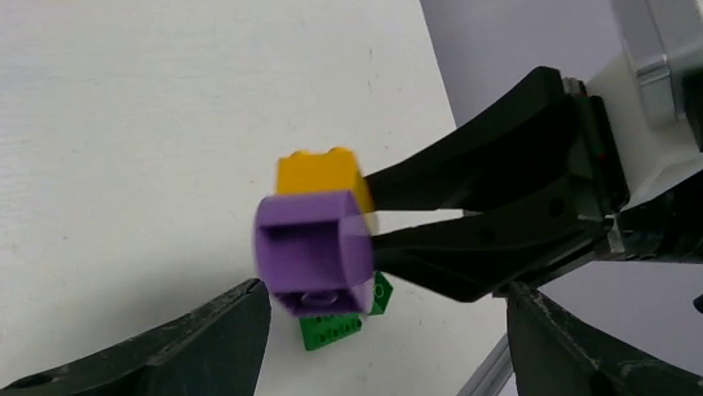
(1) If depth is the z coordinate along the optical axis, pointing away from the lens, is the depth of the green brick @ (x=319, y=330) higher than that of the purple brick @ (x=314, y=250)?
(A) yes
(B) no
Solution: (A)
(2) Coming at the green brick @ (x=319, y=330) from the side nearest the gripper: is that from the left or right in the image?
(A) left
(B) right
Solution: (B)
